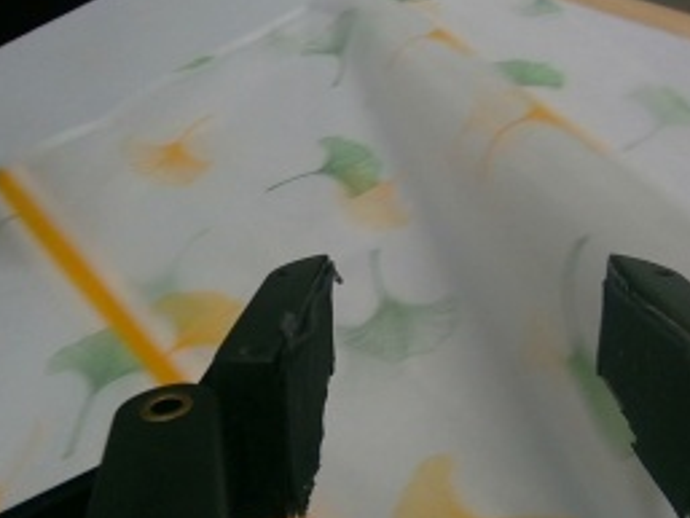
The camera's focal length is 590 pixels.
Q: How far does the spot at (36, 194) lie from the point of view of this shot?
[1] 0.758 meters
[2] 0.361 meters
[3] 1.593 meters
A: 2
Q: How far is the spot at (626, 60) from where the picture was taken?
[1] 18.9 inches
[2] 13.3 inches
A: 2
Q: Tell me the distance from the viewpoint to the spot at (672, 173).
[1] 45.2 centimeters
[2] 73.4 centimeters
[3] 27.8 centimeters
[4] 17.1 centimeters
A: 3
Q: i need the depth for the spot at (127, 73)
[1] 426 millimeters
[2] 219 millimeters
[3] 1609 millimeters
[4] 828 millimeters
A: 1
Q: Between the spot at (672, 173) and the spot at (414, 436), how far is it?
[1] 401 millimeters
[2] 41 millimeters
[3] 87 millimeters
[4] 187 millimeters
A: 4
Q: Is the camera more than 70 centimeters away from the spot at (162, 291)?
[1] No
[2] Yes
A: 1
